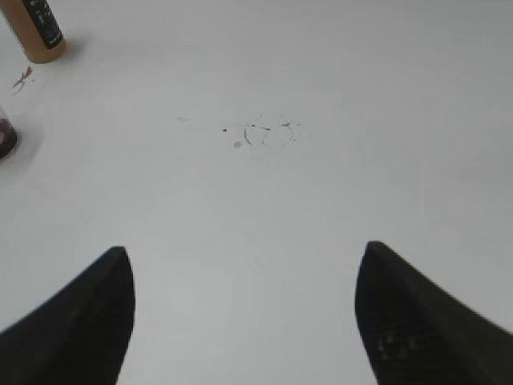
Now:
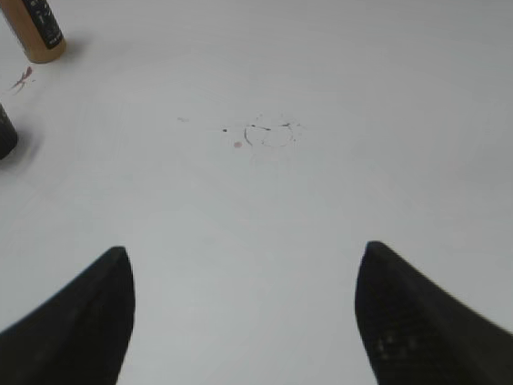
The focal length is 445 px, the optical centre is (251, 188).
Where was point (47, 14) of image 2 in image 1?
[47, 13]
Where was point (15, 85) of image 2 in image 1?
[14, 85]
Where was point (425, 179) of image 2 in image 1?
[424, 179]
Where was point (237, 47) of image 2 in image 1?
[237, 47]
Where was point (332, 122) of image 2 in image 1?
[332, 121]
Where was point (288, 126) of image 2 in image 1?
[288, 125]
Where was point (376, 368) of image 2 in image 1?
on the gripper
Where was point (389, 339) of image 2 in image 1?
on the gripper
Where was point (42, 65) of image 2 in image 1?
[42, 64]
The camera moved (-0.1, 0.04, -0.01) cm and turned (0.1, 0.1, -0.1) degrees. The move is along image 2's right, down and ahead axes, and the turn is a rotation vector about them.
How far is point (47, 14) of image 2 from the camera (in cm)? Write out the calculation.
Same point in image 1: (47, 13)
Lens distortion: small
Without the rotation = (47, 13) rotated by (-0.1, -0.1, 0.1) degrees = (47, 13)
Parallax in y = 13 − 14 = -1 px, too small to triangulate
Depth by eye ≈ 51.2 cm
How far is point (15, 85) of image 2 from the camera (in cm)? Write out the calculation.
Same point in image 1: (14, 85)
Lens distortion: small
Without the rotation = (14, 85) rotated by (-0.1, -0.1, 0.1) degrees = (13, 85)
Parallax in x = 13 − 15 = -2 px, too small to triangulate
Depth by eye ≈ 52.4 cm
